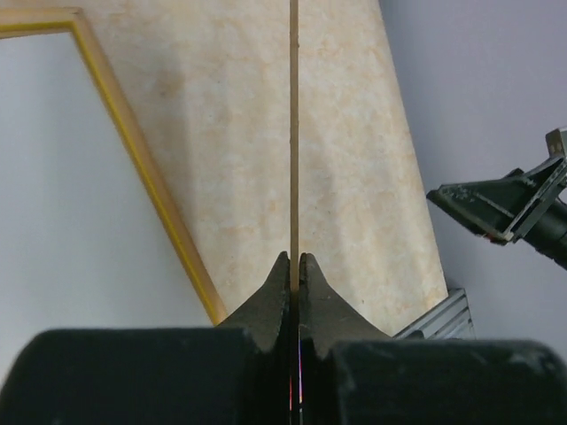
Find the distance between the point at (x=161, y=203) and the camera. (in centimetres) 44.3 centimetres
Give me the depth of the point at (x=234, y=189). (in centimetres) 51.5 centimetres
Distance of the point at (x=467, y=80) from camera < 60 centimetres? Answer yes or no. no
